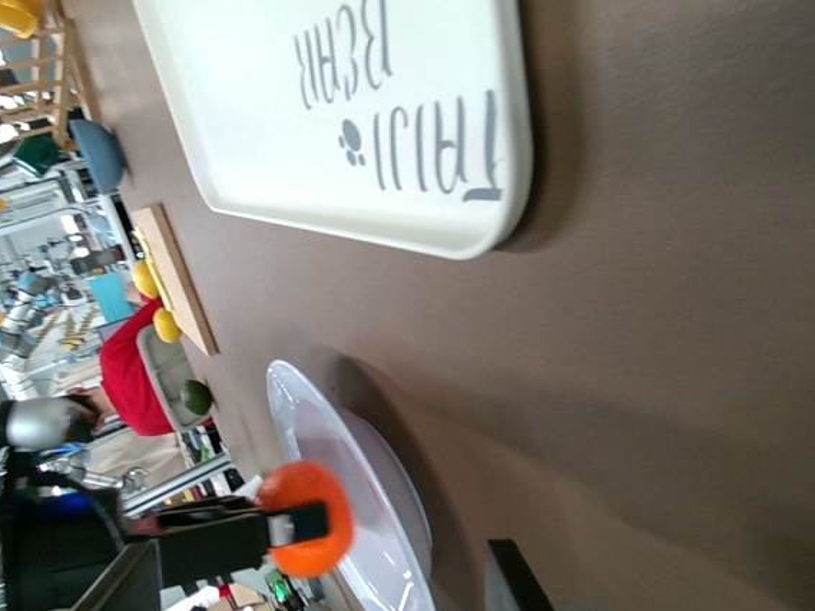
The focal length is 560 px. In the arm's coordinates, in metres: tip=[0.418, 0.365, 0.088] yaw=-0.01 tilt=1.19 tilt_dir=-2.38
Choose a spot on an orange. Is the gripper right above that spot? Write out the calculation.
Orange: at (304, 481)
Where the gripper would land: (546, 425)
Gap right in the image ≈ -0.108 m
Gap up in the image ≈ -0.156 m
Image right, in the arm's axes = (cos(yaw), sin(yaw)) = (cos(-0.01), sin(-0.01)) = (1.000, -0.010)
Image up, in the arm's axes = (-sin(yaw), cos(yaw)) = (0.010, 1.000)
Move = gap right × image right + gap up × image up = -0.108 × (1.000, -0.010) + (-0.156) × (0.010, 1.000) = (-0.110, -0.155) m
Goal = tip + move = (0.418, 0.365) + (-0.110, -0.155) = (0.308, 0.210) m
Distance to move = √((-0.110)² + (-0.155)²) = 0.190 m
Lined up (within 0.02 m)? 0.190 ≥ 0.02, so no
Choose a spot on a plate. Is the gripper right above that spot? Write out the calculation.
Plate: at (383, 567)
Where the gripper would land: (546, 425)
Gap right in the image ≈ -0.064 m
Gap up in the image ≈ -0.240 m
Image right, in the arm's axes = (cos(yaw), sin(yaw)) = (cos(-0.01), sin(-0.01)) = (1.000, -0.010)
Image up, in the arm's axes = (-sin(yaw), cos(yaw)) = (0.010, 1.000)
Move = gap right × image right + gap up × image up = -0.064 × (1.000, -0.010) + (-0.240) × (0.010, 1.000) = (-0.066, -0.239) m
Goal = tip + move = (0.418, 0.365) + (-0.066, -0.239) = (0.352, 0.126) m
Distance to move = √((-0.066)² + (-0.239)²) = 0.248 m
Lined up (within 0.02 m)? 0.248 ≥ 0.02, so no
